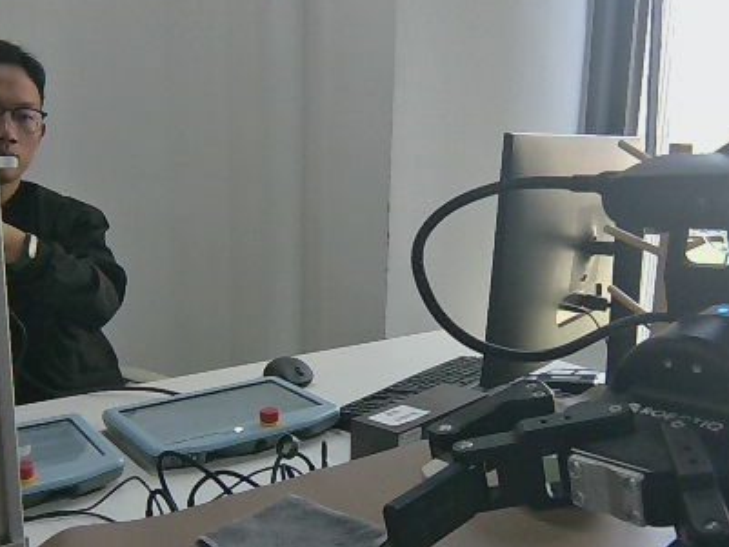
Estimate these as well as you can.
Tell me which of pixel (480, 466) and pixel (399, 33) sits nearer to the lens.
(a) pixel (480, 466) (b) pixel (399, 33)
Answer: a
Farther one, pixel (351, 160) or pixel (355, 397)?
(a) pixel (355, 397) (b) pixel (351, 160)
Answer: b
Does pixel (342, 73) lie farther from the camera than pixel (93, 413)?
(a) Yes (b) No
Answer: a
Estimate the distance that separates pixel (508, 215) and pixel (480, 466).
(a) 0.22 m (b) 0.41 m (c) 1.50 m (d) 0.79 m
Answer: d
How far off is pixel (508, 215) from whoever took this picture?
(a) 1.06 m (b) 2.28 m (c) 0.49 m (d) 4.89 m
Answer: a
